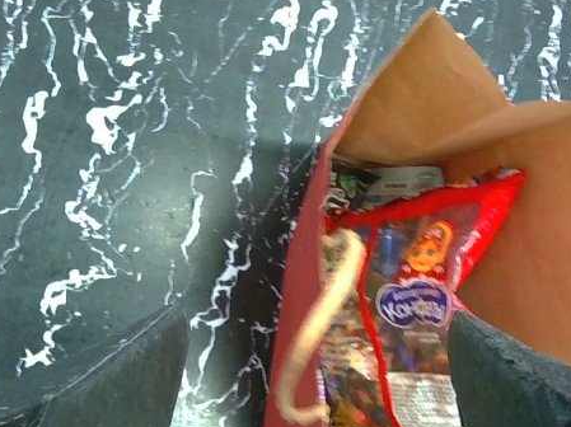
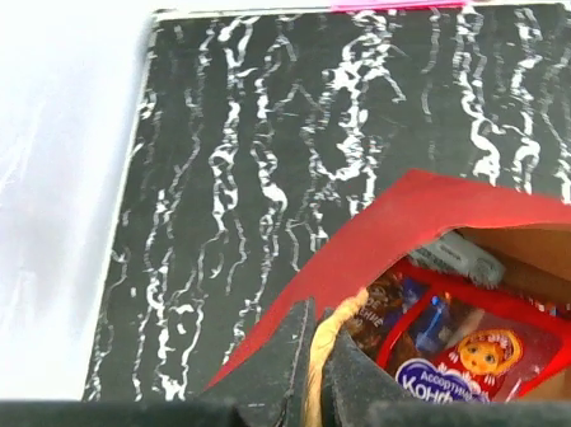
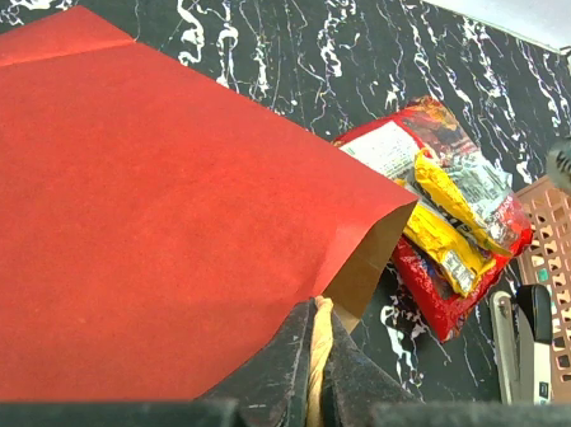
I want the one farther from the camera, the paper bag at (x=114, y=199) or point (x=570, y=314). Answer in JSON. {"estimate": "point (x=570, y=314)"}
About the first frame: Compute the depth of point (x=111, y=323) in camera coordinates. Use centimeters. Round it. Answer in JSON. {"estimate_cm": 42}
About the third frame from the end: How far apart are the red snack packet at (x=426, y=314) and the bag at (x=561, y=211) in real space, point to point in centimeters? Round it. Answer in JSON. {"estimate_cm": 11}
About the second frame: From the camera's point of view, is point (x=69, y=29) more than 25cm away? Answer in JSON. {"estimate": true}
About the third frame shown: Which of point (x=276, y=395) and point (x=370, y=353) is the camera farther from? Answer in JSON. {"estimate": "point (x=370, y=353)"}
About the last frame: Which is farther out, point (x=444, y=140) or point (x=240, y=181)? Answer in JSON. {"estimate": "point (x=444, y=140)"}
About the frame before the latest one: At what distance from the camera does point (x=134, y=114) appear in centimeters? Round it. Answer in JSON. {"estimate_cm": 61}
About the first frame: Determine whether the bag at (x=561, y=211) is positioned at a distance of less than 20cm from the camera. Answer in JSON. {"estimate": false}
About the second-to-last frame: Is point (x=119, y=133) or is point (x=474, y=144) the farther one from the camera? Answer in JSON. {"estimate": "point (x=119, y=133)"}
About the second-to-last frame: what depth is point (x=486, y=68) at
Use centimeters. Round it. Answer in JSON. {"estimate_cm": 53}
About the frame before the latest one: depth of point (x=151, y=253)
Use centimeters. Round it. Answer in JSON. {"estimate_cm": 54}
